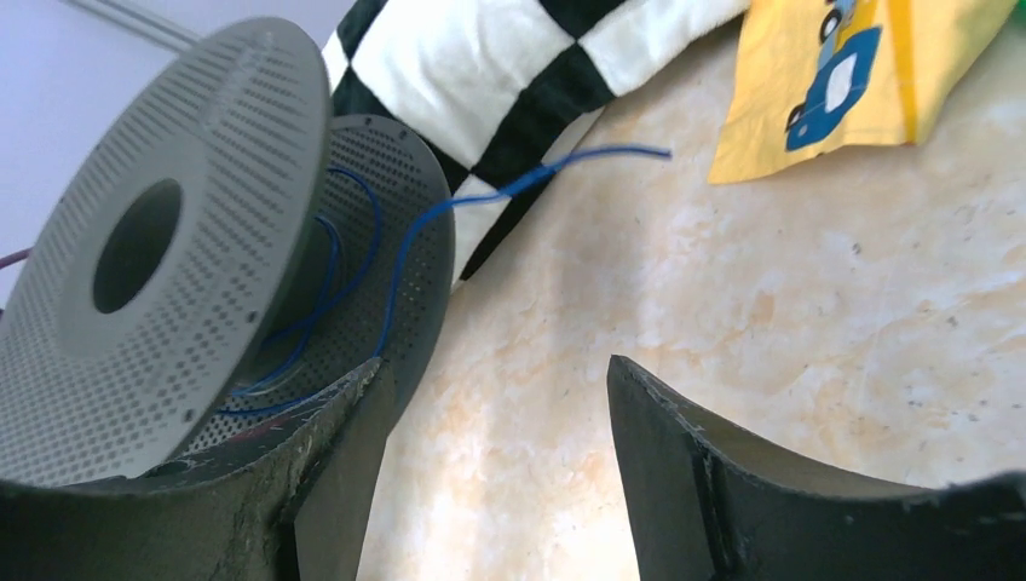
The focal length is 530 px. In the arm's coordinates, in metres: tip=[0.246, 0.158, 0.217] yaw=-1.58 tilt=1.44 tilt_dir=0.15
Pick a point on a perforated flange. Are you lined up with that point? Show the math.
Perforated flange: at (144, 297)
Going straight down, the gripper lands at: (815, 457)
Error right in the image ≈ -0.083 m
Error up in the image ≈ 0.028 m
Image right, in the arm's axes = (cos(yaw), sin(yaw)) = (cos(-1.58), sin(-1.58)) = (-0.009, -1.000)
Image up, in the arm's axes = (-sin(yaw), cos(yaw)) = (1.000, -0.009)
Move = error right · image right + error up · image up = -0.083 · (-0.009, -1.000) + 0.028 · (1.000, -0.009) = (0.029, 0.083) m
Goal = tip + move = (0.246, 0.158) + (0.029, 0.083) = (0.275, 0.241) m
Distance to move = √(0.029² + 0.083²) = 0.088 m
Lined up (within 0.02 m)? 0.088 ≥ 0.02, so no
